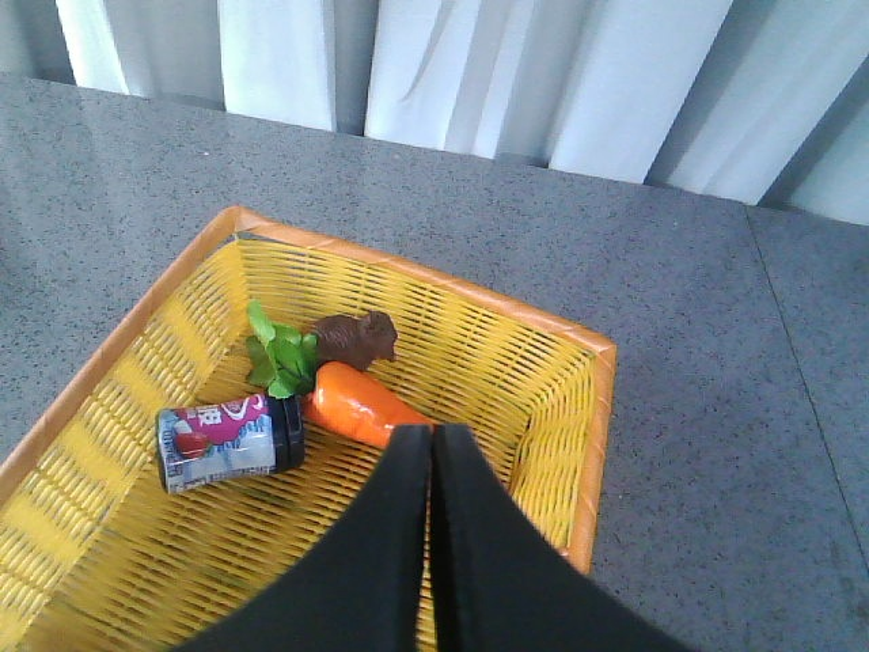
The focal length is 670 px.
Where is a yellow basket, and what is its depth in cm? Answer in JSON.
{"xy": [406, 277], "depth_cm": 45.7}
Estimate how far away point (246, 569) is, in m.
0.379
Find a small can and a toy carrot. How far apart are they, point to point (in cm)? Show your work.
Small can: at (223, 442), depth ≈ 37.5 cm
Toy carrot: at (357, 404), depth ≈ 40.0 cm
Gap across the image ≈ 7.4 cm
Depth gap = 40.0 - 37.5 = 2.5 cm
Straight-line distance = sqrt(gap across the image^2 + depth gap^2) = sqrt(7.4^2 + 2.5^2) = 7.8 cm
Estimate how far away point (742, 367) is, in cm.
54.5
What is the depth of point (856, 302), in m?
0.619
